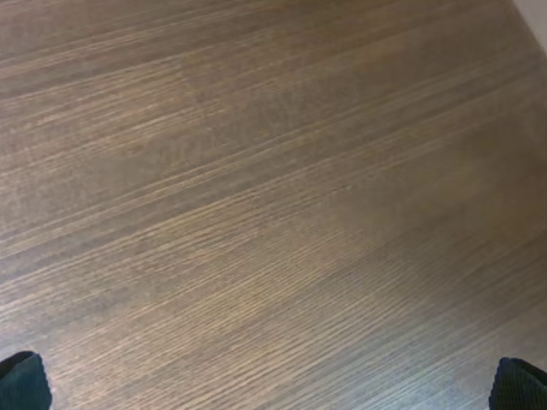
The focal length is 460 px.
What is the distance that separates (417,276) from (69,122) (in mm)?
280

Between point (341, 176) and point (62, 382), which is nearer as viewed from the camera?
point (62, 382)

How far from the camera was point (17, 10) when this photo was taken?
13.16 inches

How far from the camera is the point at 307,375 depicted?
1.040ft

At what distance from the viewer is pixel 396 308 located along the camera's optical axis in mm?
341

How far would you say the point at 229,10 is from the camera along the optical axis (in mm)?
371

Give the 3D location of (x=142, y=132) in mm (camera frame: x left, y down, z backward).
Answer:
(96, -53, -333)

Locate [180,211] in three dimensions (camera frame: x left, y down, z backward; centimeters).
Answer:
(6.6, 0.5, -32.5)

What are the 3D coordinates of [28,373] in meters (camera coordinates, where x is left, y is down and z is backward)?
(0.047, 0.033, -0.087)

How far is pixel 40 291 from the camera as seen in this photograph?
0.29 meters

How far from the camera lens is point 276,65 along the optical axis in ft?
1.21

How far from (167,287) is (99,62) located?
0.569ft

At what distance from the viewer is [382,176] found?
36.5 cm

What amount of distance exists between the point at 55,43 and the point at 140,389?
0.25 m

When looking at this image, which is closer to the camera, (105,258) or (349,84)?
(105,258)

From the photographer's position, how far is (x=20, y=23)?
0.33 m

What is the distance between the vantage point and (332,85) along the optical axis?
37.5cm

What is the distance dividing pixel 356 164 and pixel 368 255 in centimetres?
7.1

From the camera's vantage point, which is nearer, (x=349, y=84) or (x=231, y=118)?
(x=231, y=118)

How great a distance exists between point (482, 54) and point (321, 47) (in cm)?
15.2

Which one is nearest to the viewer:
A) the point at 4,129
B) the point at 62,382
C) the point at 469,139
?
the point at 62,382

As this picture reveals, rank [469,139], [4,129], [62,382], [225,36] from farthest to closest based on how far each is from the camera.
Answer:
1. [469,139]
2. [225,36]
3. [4,129]
4. [62,382]

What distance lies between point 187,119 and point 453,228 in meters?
0.23
